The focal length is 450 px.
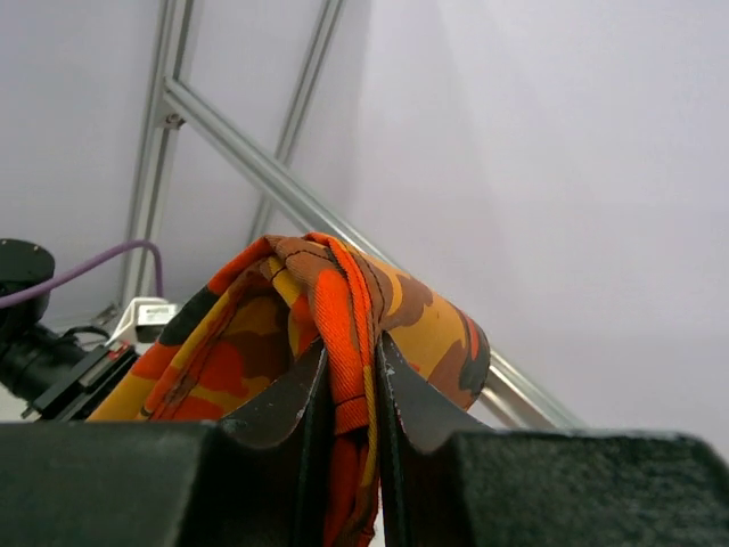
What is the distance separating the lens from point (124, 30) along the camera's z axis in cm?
64.4

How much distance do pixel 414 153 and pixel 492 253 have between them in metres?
0.231

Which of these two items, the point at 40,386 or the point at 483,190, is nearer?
the point at 40,386

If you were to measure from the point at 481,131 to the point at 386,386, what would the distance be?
0.693 metres

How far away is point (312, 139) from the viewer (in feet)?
3.137

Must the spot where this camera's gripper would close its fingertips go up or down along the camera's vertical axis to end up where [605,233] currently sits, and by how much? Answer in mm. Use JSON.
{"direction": "up", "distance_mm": 82}

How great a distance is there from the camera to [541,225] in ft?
2.202

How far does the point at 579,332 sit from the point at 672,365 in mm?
121

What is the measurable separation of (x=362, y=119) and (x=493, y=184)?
304 mm

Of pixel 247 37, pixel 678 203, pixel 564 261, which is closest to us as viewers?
pixel 678 203

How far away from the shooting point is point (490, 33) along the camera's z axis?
0.685m

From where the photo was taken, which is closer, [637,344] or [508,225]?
[637,344]

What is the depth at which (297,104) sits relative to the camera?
3.027ft

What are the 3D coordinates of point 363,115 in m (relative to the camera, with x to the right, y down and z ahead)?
(-0.001, -0.313, 0.861)

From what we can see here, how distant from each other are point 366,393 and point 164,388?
8.7 cm

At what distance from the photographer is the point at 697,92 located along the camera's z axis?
534 mm

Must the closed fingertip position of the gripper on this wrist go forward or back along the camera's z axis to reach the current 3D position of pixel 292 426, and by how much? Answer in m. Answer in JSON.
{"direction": "back", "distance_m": 0.075}

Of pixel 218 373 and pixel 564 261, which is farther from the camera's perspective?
pixel 564 261

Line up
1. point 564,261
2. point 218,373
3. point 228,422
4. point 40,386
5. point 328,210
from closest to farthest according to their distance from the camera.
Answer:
point 228,422 → point 218,373 → point 40,386 → point 328,210 → point 564,261

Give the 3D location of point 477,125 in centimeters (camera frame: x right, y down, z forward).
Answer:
(18.3, -24.4, 71.7)

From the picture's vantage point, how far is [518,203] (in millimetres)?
690

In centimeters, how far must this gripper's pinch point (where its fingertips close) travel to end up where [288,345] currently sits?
3.8

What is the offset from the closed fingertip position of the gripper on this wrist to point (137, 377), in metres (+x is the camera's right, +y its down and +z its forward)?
(-0.084, 0.019, 0.022)

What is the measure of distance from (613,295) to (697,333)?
0.348 ft

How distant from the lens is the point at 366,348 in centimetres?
12.2

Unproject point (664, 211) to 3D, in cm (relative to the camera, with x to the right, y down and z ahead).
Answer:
(38.7, -8.5, 56.9)

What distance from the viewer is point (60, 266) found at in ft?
2.641
